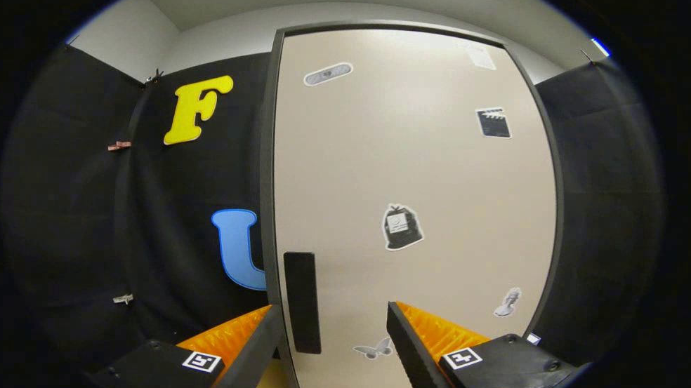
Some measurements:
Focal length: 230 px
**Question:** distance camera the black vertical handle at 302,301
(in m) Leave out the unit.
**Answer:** 0.215

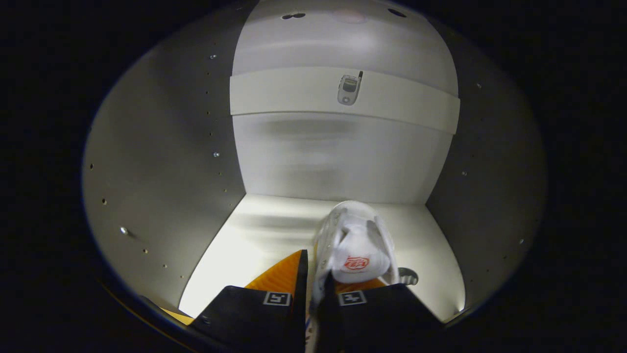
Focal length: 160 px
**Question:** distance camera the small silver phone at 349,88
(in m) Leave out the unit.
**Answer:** 0.169

